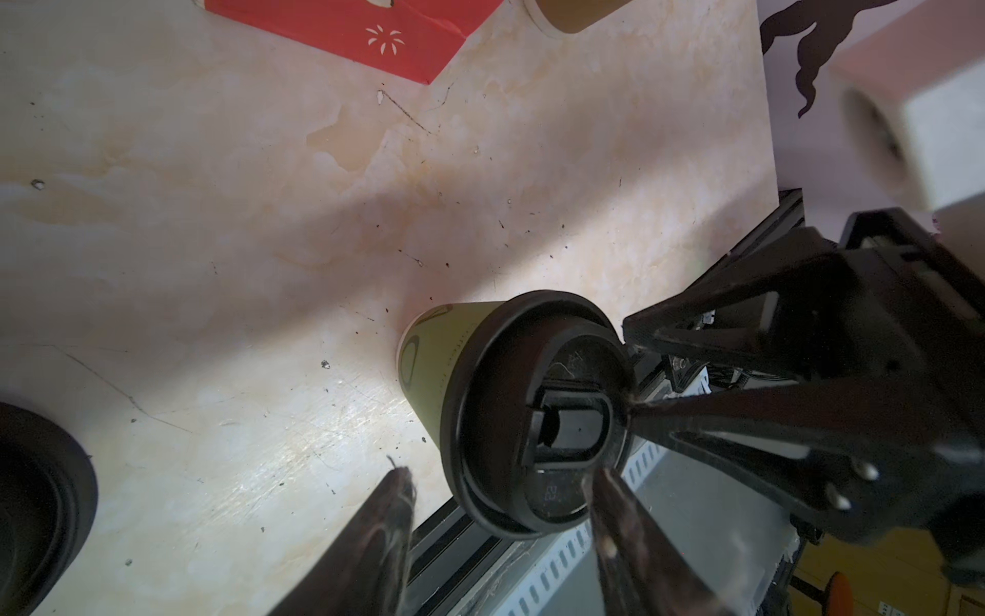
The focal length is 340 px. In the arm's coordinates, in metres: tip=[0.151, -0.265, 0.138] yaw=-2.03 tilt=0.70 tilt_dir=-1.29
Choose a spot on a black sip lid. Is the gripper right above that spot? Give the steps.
Black sip lid: at (532, 421)
Going straight down, the gripper lands at: (460, 460)
Gap right in the image ~ 0.015 m
Gap up in the image ~ 0.014 m
Image right, in the arm's axes = (cos(yaw), sin(yaw)) = (cos(-2.03), sin(-2.03)) = (-0.443, -0.896)
Image up, in the arm's axes = (-sin(yaw), cos(yaw)) = (0.896, -0.443)
Move = gap right * image right + gap up * image up = 0.015 * (-0.443, -0.896) + 0.014 * (0.896, -0.443) = (0.006, -0.020) m
Target = tip + move = (0.151, -0.265) + (0.006, -0.020) = (0.157, -0.285) m
Length of the move = sqrt(0.006**2 + (-0.020)**2) = 0.021 m
Lined up (within 0.02 m)? 0.021 >= 0.02, so no
